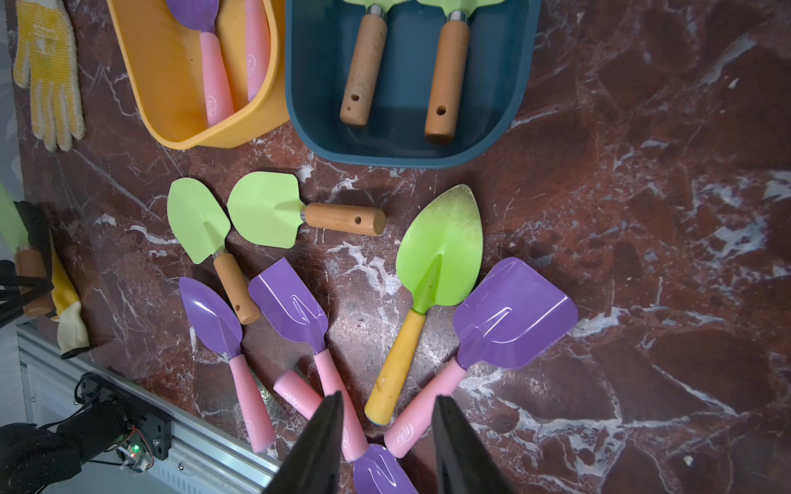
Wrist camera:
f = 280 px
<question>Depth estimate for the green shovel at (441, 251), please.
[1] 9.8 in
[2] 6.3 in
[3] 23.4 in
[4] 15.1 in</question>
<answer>1</answer>
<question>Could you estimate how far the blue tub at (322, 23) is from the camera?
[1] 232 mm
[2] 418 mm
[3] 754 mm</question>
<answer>1</answer>
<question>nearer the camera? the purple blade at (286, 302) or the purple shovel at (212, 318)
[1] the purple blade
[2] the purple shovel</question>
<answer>1</answer>
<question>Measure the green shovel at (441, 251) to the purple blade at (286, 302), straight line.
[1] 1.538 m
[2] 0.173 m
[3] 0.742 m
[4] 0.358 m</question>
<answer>2</answer>
